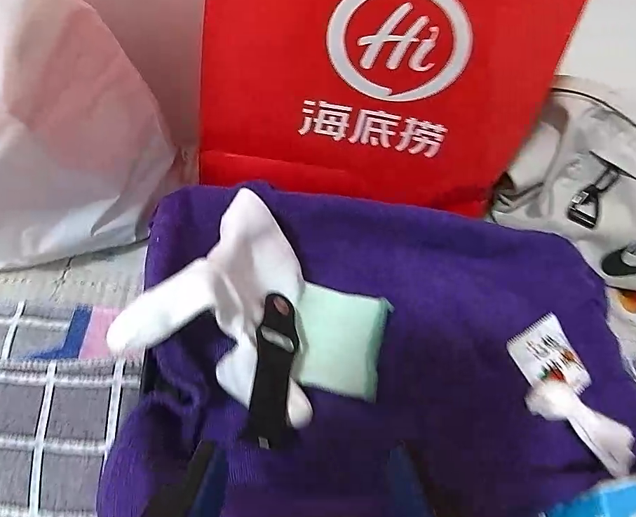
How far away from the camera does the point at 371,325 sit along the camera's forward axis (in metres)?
0.261

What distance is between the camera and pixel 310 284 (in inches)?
10.76

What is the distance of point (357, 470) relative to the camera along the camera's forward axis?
0.668 feet

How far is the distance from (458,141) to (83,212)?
249 mm

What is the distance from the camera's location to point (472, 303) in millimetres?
309

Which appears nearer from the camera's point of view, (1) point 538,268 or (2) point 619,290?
(1) point 538,268

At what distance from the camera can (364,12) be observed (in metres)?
0.219

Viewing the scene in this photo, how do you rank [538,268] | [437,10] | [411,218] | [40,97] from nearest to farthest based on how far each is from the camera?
1. [40,97]
2. [437,10]
3. [411,218]
4. [538,268]

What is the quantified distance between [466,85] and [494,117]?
3.4 cm

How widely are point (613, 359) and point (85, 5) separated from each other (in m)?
0.423

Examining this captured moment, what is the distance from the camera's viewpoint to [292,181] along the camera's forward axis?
0.307 meters

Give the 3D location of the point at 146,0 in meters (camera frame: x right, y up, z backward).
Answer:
(-0.130, 0.213, -0.279)

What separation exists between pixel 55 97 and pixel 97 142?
1.78 inches

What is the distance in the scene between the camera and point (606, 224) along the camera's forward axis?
32.8 centimetres

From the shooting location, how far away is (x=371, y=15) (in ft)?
0.722

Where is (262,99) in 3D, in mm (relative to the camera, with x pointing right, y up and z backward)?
(-34, 102, -260)

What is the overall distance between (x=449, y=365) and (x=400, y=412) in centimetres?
5.4

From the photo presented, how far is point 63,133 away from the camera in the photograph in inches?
7.36

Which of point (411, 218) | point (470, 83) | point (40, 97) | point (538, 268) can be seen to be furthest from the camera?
point (538, 268)

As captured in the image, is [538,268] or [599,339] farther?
[538,268]

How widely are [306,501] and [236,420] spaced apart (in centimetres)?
5.7

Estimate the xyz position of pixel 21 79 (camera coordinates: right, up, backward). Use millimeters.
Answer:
(-126, 86, -144)

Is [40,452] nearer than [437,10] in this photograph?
Yes
